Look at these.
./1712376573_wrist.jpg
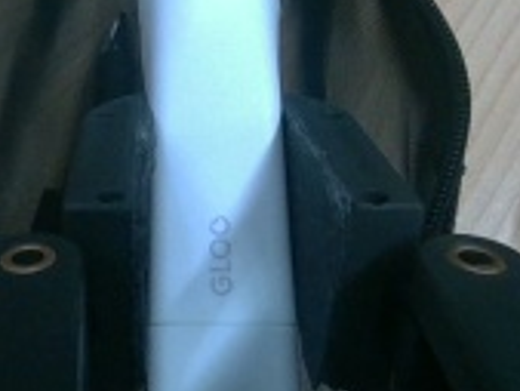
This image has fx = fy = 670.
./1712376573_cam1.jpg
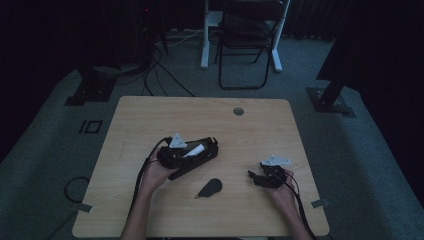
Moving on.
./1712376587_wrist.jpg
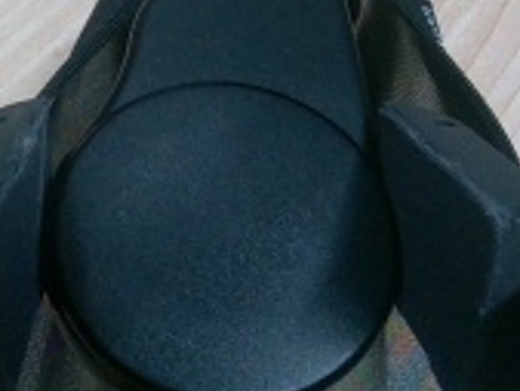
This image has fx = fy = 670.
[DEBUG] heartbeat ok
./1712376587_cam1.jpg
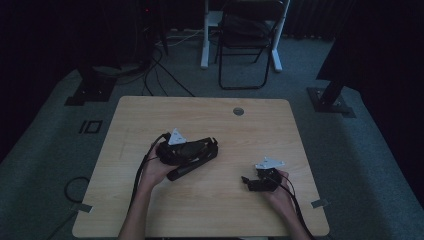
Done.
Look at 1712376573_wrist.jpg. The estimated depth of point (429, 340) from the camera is 0.072m.
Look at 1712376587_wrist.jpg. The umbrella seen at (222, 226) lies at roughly 0.092m from the camera.
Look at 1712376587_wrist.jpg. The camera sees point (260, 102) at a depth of 0.099m.
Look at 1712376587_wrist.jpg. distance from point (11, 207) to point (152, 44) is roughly 0.043m
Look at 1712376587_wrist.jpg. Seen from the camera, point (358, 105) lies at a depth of 0.108m.
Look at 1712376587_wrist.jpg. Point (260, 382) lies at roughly 0.086m from the camera.
